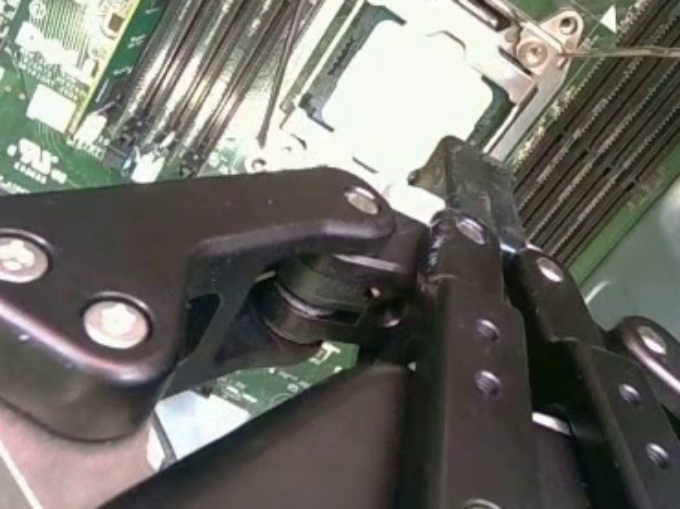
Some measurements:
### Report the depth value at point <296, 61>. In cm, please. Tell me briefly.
The depth of point <296, 61> is 23.0 cm.

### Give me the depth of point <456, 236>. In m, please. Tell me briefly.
In camera coordinates, point <456, 236> has a depth of 0.119 m.

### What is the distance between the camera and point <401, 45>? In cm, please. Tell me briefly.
The range from the camera to point <401, 45> is 22.0 cm.

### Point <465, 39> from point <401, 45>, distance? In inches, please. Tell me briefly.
The Euclidean distance from point <465, 39> to point <401, 45> measures 0.8 in.

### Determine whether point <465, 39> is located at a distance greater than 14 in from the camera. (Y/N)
N

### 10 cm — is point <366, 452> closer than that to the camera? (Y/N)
Y

